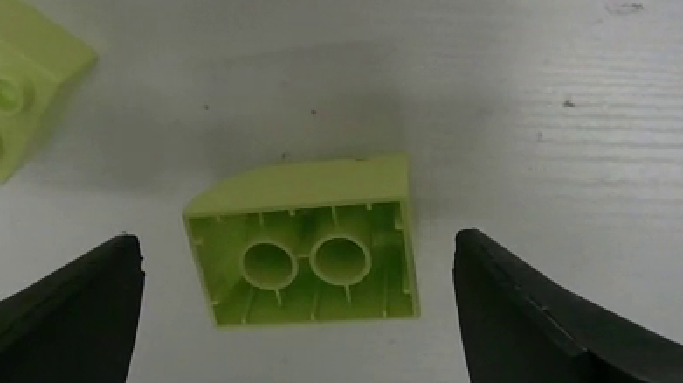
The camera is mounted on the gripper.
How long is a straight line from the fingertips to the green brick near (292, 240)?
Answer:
6 millimeters
